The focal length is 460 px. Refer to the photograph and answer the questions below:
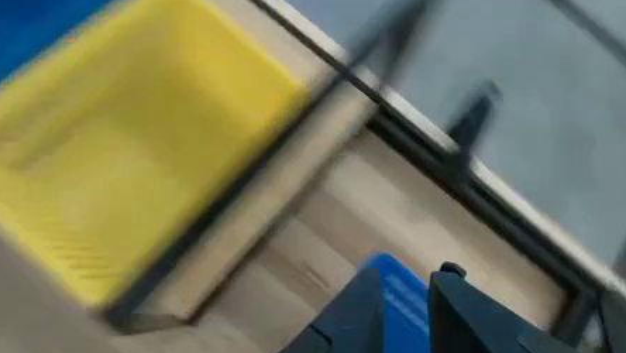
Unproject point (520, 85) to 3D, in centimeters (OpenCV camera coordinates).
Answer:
(58.8, -25.8, 125.3)

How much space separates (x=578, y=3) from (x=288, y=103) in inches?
58.17

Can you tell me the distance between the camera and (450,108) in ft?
3.917

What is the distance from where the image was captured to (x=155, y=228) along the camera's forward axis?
305 mm

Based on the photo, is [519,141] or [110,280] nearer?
[110,280]

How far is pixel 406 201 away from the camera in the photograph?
37.2cm

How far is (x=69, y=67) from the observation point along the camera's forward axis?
0.264 meters

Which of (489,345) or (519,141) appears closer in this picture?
(489,345)

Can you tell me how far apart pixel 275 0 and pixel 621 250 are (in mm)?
1187

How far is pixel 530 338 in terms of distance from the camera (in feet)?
0.214

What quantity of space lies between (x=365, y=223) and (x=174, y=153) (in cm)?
15.0

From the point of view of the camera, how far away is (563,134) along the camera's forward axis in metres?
1.220

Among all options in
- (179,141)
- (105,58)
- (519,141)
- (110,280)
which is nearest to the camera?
(110,280)

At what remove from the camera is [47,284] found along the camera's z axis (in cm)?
31.9

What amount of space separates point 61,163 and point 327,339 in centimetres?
28.8

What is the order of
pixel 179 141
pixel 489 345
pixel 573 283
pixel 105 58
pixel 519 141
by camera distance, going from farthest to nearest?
1. pixel 519 141
2. pixel 573 283
3. pixel 179 141
4. pixel 105 58
5. pixel 489 345

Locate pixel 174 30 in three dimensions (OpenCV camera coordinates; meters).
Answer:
(-0.085, -0.090, 0.303)

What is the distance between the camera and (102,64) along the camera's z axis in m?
0.285

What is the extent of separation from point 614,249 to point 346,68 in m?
1.193

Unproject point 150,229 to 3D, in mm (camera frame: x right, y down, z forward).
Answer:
(-103, 34, 304)

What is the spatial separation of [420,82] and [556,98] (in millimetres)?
415

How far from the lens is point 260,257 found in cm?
34.4

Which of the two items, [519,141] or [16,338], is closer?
[16,338]
